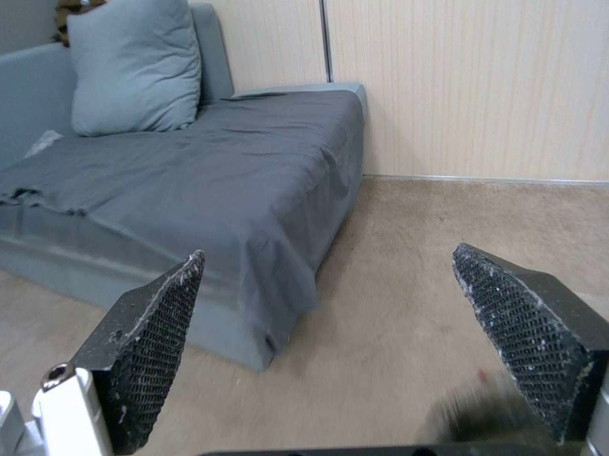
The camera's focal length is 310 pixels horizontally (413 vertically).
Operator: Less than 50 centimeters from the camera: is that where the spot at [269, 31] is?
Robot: no
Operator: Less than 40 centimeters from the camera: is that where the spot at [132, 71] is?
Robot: no
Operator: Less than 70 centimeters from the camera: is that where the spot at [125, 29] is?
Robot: no
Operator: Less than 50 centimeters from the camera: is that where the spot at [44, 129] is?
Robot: no
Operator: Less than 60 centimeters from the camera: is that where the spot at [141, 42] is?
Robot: no
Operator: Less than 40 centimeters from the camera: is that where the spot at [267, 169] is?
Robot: no
